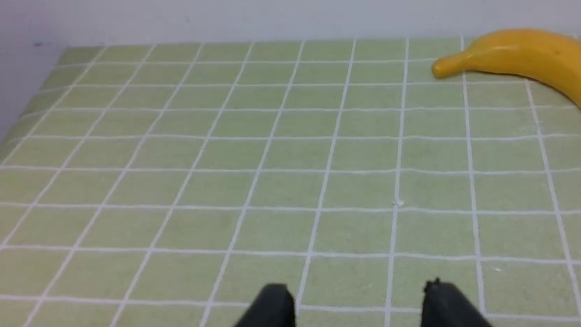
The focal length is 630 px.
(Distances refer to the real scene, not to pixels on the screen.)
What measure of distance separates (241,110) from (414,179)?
15.7 centimetres

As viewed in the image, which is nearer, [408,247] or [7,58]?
[408,247]

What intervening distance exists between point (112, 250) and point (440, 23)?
34.1 centimetres

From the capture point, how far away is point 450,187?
1.266ft

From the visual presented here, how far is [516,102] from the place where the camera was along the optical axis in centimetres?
45.7

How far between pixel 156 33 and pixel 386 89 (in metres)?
0.232

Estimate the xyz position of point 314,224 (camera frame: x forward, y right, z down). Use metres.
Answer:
(0.372, 0.014, 0.036)

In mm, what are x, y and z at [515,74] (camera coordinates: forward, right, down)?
(487, 177, -71)

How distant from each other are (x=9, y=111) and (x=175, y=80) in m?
0.236

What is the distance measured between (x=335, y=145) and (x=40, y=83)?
0.355m

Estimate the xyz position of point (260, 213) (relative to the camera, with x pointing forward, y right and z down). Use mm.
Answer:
(386, -18, 30)

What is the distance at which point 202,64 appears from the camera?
56.0 centimetres

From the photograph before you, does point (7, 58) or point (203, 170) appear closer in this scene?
point (203, 170)

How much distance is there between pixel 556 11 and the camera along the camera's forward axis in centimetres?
52.9

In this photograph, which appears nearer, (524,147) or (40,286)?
(40,286)

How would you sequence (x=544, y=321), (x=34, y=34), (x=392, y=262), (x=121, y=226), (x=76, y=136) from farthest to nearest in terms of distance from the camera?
1. (x=34, y=34)
2. (x=76, y=136)
3. (x=121, y=226)
4. (x=392, y=262)
5. (x=544, y=321)

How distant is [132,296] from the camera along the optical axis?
13.44 inches

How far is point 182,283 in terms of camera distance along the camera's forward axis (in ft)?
1.132

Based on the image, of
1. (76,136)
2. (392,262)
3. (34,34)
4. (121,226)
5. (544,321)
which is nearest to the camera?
(544,321)

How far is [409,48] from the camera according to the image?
0.547 m

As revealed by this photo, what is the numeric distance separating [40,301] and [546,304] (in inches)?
10.27

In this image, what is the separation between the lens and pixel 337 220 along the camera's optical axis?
37.2 centimetres

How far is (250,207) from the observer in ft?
1.287
